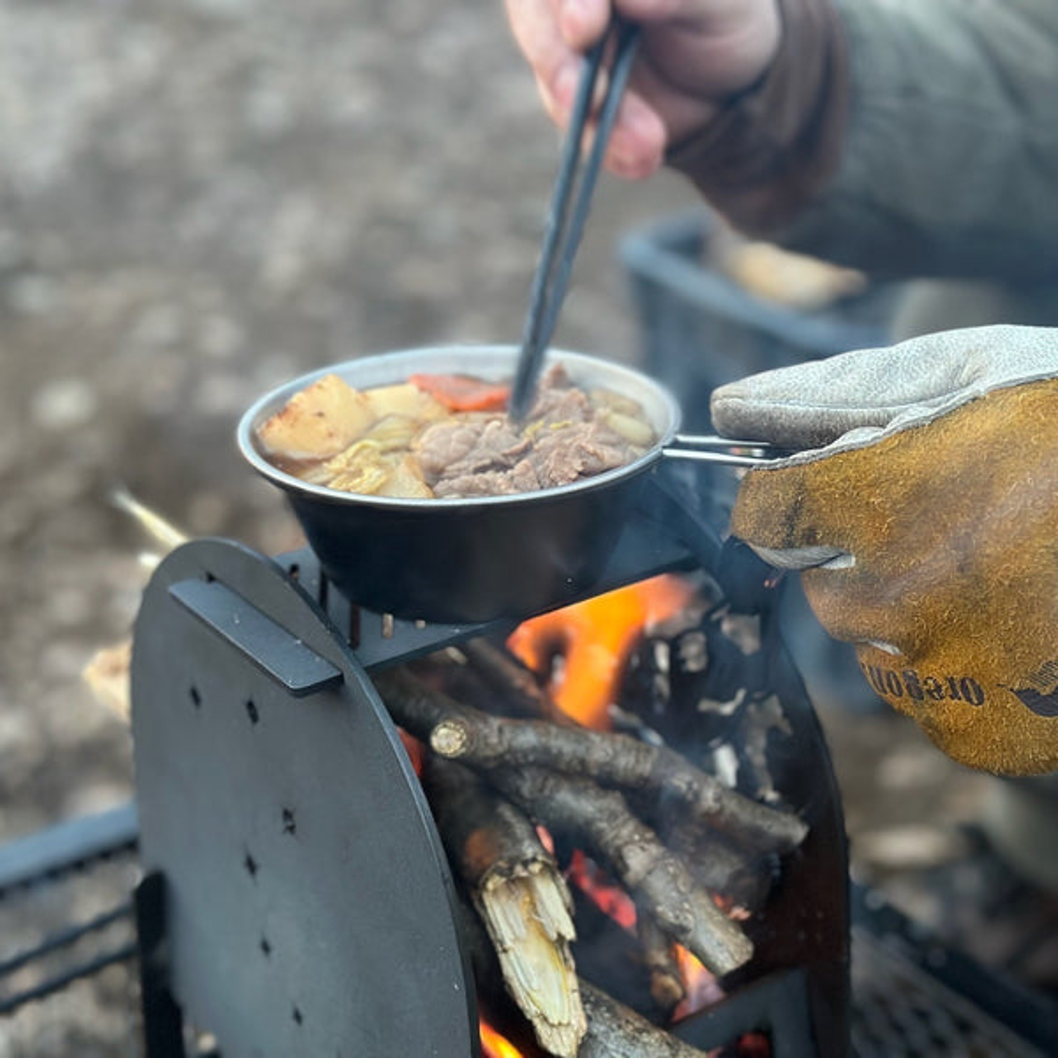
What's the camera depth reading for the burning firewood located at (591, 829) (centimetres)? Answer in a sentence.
The range from the camera to the burning firewood located at (591, 829) is 54.7 centimetres.
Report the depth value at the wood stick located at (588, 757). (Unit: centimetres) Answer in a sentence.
The depth of the wood stick located at (588, 757) is 54.9 centimetres.
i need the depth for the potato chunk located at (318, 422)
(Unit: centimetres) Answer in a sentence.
The distance between the lens and the potato chunk located at (318, 422) is 52.2 centimetres.
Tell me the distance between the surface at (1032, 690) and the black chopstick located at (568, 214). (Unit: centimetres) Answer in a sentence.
From the surface at (1032, 690) to the black chopstick located at (568, 214) it is 21.6 centimetres.
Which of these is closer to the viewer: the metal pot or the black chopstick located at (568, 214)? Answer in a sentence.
Of the metal pot and the black chopstick located at (568, 214), the shallower in depth is the metal pot.
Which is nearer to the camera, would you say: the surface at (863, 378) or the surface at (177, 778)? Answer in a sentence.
Looking at the surface at (863, 378) and the surface at (177, 778), what sits nearer the lens is the surface at (863, 378).
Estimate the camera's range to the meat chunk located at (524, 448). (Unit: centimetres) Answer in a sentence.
The depth at the meat chunk located at (524, 448) is 50.9 centimetres.
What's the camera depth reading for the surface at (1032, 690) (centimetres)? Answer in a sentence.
The surface at (1032, 690) is at a depth of 45.8 centimetres.
